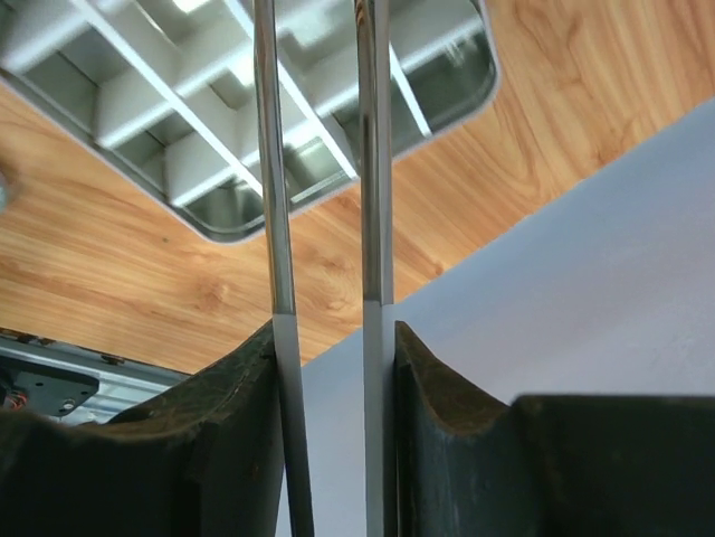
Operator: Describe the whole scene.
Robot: A gripper with two long, shiny metal fingers and dark mounts reaches over a surface with a wood-grain look. Near the top is a tray split into compartments by pale dividers, and a large, smooth, pale area fills the lower right. Part of a metal rail and a dark device can be seen at the lower left.
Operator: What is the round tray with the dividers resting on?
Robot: It's not round but straight-sided with rounded corners, and it's on a wood-grain surface.
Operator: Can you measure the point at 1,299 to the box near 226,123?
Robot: They're about 9.4 in apart.
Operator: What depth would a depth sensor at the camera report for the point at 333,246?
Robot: Depth: 15.4 in.
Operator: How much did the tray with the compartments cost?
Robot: The photo can't show its price.
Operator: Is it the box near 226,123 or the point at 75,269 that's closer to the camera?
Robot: The closer one is the box near 226,123.
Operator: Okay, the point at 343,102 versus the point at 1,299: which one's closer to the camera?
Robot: The point at 343,102 is closer.
